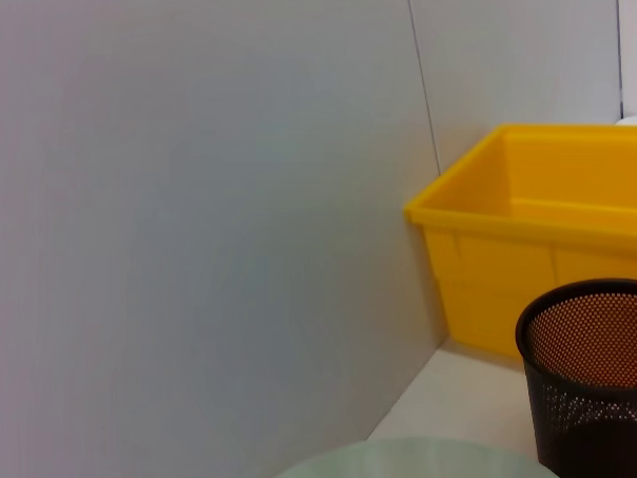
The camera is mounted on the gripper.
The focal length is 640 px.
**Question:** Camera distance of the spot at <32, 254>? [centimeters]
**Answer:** 23.5

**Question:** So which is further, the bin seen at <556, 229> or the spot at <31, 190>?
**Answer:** bin seen at <556, 229>

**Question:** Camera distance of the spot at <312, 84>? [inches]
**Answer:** 13.4

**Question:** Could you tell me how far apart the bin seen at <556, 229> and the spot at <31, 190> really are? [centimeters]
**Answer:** 26.6

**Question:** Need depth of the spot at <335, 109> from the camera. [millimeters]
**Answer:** 356

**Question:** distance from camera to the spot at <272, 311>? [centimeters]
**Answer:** 33.7

